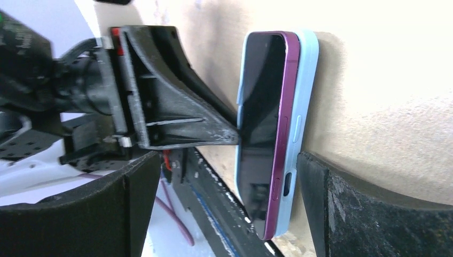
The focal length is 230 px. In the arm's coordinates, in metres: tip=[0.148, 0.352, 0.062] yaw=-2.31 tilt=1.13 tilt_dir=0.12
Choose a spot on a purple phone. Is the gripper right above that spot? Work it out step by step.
Purple phone: pixel (272, 46)
Spot straight below the gripper: (262, 148)
Error right in the image ≈ 0.007 m
Error up in the image ≈ 0.066 m
Image right, in the arm's axes = (cos(yaw), sin(yaw)) = (cos(-2.31), sin(-2.31)) = (-0.674, -0.739)
Image up, in the arm's axes = (-sin(yaw), cos(yaw)) = (0.739, -0.674)
Move = error right * image right + error up * image up = 0.007 * (-0.674, -0.739) + 0.066 * (0.739, -0.674) = (0.044, -0.050) m
Target = tip + move = (0.148, 0.352) + (0.044, -0.050) = (0.192, 0.302) m
Distance to move = sqrt(0.044^2 + (-0.050)^2) = 0.067 m
Lined up (within 0.02 m)? 0.067 >= 0.02, so no
